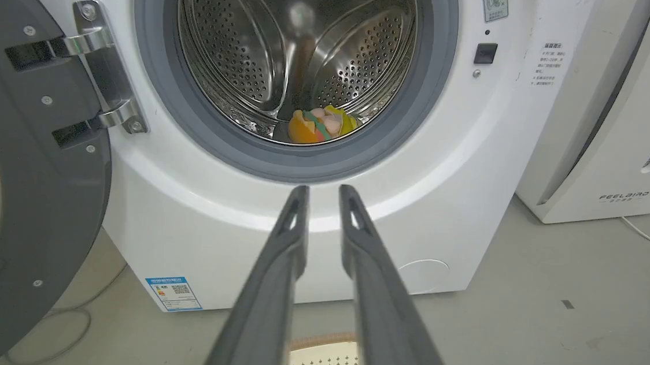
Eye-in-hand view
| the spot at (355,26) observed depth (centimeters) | 63.2 |
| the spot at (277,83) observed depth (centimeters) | 69.4 |
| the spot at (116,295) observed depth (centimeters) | 62.7 |
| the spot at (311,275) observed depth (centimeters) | 50.8 |
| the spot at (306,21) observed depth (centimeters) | 62.0 |
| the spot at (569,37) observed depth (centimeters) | 28.6 |
